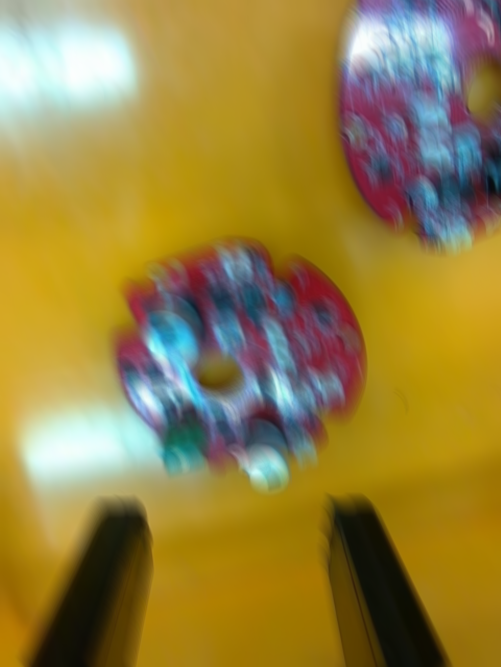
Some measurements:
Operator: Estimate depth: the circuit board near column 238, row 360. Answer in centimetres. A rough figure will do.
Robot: 15
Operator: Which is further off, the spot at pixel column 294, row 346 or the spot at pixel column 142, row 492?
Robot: spot at pixel column 142, row 492
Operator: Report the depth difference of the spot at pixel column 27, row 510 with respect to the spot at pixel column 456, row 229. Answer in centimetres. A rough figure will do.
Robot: 4
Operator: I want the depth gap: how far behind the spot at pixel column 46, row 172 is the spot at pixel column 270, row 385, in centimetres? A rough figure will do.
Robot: 3
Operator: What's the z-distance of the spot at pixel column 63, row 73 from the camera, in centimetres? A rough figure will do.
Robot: 12
